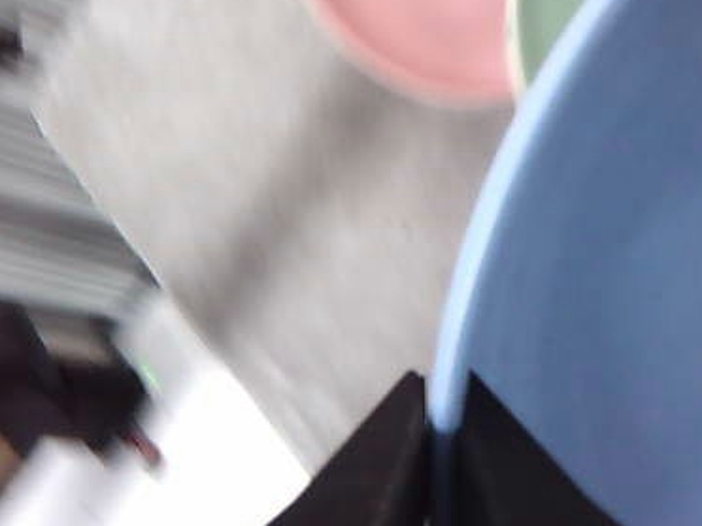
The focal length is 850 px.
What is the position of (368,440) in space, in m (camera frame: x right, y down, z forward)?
(0.002, 0.020, 0.101)

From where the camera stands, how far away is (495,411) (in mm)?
106

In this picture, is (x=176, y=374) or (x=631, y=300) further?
(x=176, y=374)

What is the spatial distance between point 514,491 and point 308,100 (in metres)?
0.530

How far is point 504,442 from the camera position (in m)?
0.098

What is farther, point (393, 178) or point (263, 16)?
point (263, 16)

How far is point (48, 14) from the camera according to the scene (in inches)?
57.78

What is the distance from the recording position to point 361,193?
1.785 ft

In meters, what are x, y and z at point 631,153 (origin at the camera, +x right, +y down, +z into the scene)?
(0.043, -0.017, 0.127)

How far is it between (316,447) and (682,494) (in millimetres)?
388

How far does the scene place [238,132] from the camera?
63.8 cm

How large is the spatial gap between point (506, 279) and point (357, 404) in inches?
15.65

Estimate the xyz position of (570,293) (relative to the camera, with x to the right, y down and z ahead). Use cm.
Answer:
(3.4, 0.5, 12.9)

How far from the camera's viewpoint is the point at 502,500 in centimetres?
8.6

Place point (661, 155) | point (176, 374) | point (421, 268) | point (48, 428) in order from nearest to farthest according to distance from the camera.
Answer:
point (661, 155) → point (421, 268) → point (48, 428) → point (176, 374)

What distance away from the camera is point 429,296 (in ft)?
1.616

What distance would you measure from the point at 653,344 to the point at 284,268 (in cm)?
44.5

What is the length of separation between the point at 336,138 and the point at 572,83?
1.576 ft

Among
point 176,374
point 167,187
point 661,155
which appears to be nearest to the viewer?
point 661,155

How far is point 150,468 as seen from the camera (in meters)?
0.630

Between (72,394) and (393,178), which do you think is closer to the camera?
(393,178)

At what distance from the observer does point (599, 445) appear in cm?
13.9

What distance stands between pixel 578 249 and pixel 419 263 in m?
0.375
